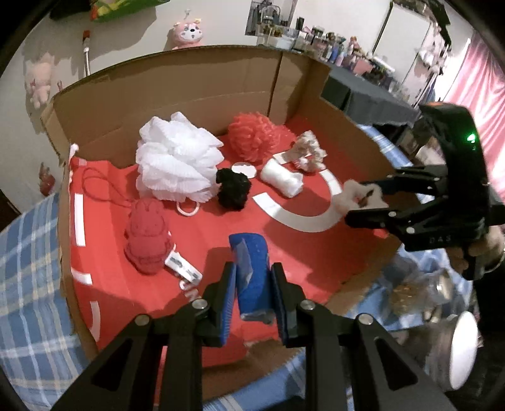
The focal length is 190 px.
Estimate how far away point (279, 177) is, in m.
0.221
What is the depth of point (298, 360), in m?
0.135
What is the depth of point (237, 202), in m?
0.186
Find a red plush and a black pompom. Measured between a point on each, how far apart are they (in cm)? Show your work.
Red plush: pixel (148, 237), depth ≈ 14.5 cm
Black pompom: pixel (234, 187), depth ≈ 17.7 cm
Offset in the image plane ≈ 8.3 cm
Depth offset = 17.7 - 14.5 = 3.2 cm
Total distance = √(offset in the image plane² + depth offset²) = √(8.3² + 3.2²) = 8.9 cm
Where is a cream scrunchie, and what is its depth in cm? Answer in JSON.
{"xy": [308, 152], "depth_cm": 24.4}
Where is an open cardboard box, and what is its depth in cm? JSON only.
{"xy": [196, 92], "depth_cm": 18.7}
